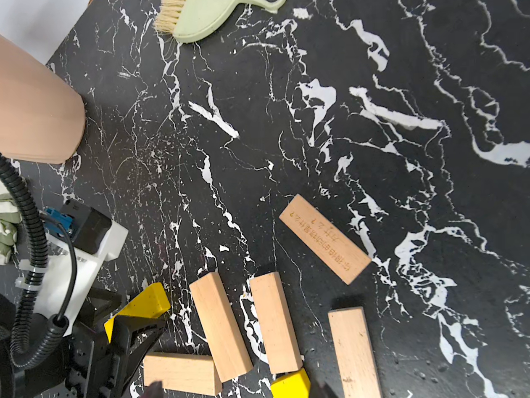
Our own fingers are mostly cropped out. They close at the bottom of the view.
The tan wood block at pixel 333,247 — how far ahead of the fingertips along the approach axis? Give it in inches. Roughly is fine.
Roughly 5in ahead of the tips.
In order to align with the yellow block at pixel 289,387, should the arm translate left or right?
Right, as far as I can tell.
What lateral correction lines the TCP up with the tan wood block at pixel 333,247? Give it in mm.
It comes to 71mm right.
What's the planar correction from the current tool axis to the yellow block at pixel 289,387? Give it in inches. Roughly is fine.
The gripper should go 2in right and 5in down.
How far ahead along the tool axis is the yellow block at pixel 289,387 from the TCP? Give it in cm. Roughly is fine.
The yellow block at pixel 289,387: 9cm.
